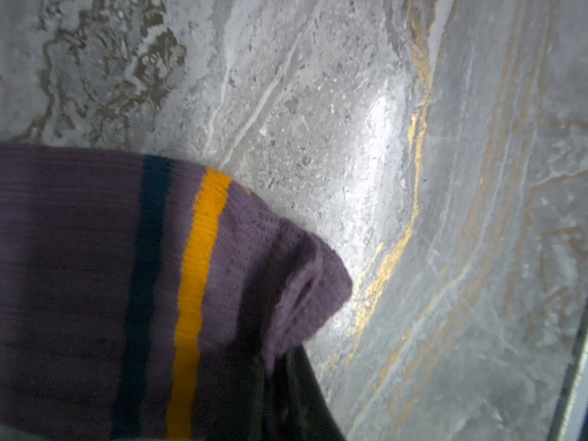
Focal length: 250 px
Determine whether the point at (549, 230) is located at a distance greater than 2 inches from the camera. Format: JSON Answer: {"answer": true}
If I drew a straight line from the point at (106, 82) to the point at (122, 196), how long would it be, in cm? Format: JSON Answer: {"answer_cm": 3.8}
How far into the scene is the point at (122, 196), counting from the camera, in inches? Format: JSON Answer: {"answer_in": 3.3}
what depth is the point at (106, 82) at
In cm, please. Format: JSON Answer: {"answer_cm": 8.1}
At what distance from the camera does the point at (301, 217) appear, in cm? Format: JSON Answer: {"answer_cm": 9.7}
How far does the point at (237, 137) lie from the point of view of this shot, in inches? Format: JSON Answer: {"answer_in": 3.5}
